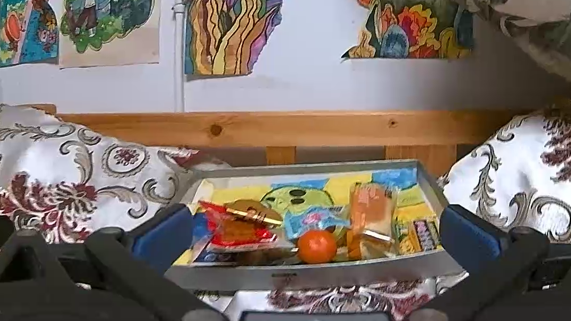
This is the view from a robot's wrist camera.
Suppose a toy car drives from the grey metal tray at 432,263 straight to the photo's left side. Does it have to cross the middle of the photo? yes
If the robot turns its camera a little to the right, does the grey metal tray at 432,263 move toward the middle of the view? yes
